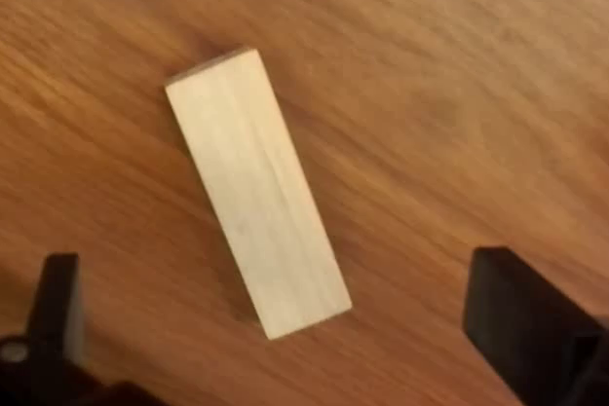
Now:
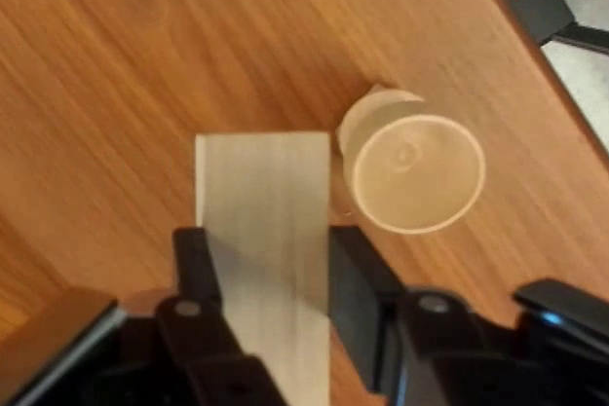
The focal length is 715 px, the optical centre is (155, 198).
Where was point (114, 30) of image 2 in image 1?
[409, 167]
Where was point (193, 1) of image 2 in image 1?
[510, 92]
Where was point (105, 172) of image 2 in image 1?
[437, 353]
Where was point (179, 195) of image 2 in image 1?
hidden
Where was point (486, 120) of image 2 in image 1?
out of view
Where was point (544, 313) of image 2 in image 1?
on the gripper
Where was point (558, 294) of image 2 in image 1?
on the gripper
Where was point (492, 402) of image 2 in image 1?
on the gripper
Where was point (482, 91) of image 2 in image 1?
out of view
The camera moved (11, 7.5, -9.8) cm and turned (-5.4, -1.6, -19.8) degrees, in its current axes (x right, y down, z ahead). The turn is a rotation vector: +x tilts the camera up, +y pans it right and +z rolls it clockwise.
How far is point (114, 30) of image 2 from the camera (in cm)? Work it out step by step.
In image 1: (409, 167)
Lens distortion: small
Without the rotation = (409, 167) rotated by (5.4, 1.6, 19.8) degrees = (439, 193)
Disparity in x = 439 - 114 = 325 px
Pixels from centre = 439 - 155 = 284 px
Depth = (focal length * move right - pixels from centre * move ahead) / disparity = (715 * 11 - 284 * (-9.8)) / 325 = (7865 - (-2783.2)) / 325 = 10648.2 / 325 = 32.8 cm
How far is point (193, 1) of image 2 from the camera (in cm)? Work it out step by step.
In image 1: (510, 92)
Lens distortion: small
Without the rotation = (510, 92) rotated by (5.4, 1.6, 19.8) degrees = (566, 156)
Disparity in x = 566 - 193 = 373 px
Pixels from centre = 566 - 155 = 411 px
Depth = (focal length * move right - pixels from centre * move ahead) / disparity = (715 * 11 - 411 * (-9.8)) / 373 = (7865 - (-4027.8)) / 373 = 11892.8 / 373 = 31.9 cm
